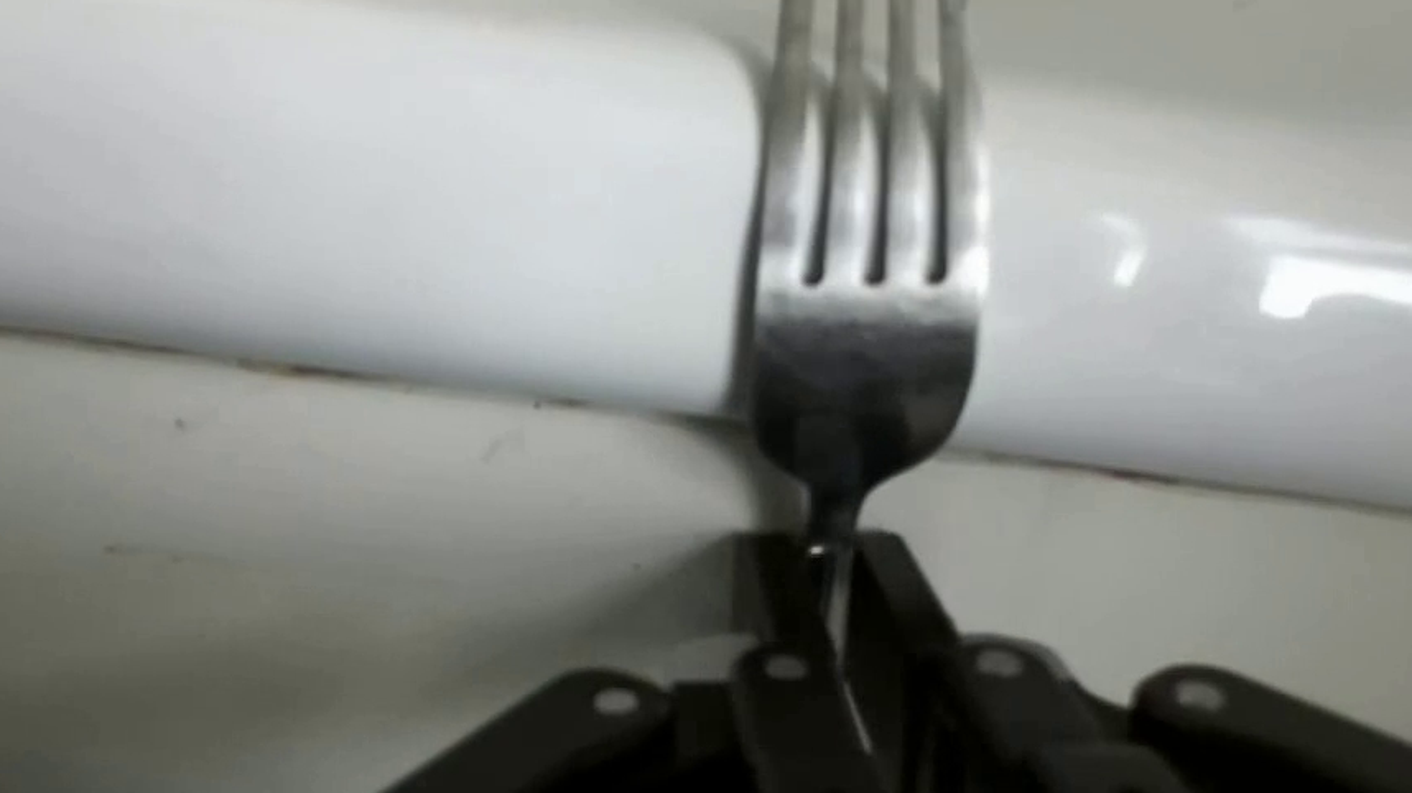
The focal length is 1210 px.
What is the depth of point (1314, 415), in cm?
14.6
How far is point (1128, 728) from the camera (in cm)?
12.3
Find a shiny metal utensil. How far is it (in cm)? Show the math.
Position in the image: (874, 176)
Opposite edges: (755, 254), (986, 267)
Size in the image = sqrt((986 - 755)^2 + (267 - 254)^2) = 231 px
True size: about 2.6 cm
Depth = focal length * true size / size in the image = 1210 * 2.6 / 231 = 13.6 cm
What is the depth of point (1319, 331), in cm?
14.1
